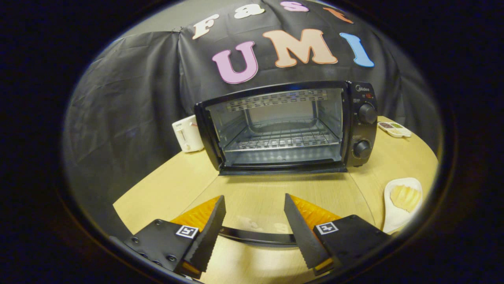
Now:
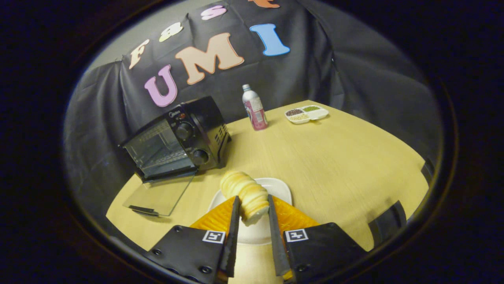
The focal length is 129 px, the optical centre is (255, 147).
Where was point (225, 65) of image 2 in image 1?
[319, 59]
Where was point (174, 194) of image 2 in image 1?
[306, 200]
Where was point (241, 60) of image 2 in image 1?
[335, 60]
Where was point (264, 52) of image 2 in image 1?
[355, 60]
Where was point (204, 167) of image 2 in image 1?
[352, 164]
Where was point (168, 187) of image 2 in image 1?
[282, 187]
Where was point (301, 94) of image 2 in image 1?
[380, 109]
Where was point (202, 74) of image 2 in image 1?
[294, 60]
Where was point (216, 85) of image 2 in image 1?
[305, 76]
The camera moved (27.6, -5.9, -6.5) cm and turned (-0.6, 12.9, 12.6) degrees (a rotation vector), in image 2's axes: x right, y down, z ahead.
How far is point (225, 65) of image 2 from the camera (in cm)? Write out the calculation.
Same point in image 1: (319, 59)
Lens distortion: too large to triangulate
Depth ≈ 55.5 cm
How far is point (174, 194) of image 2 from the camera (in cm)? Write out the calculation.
Same point in image 1: (306, 200)
Lens distortion: too large to triangulate
Depth ≈ 27.0 cm
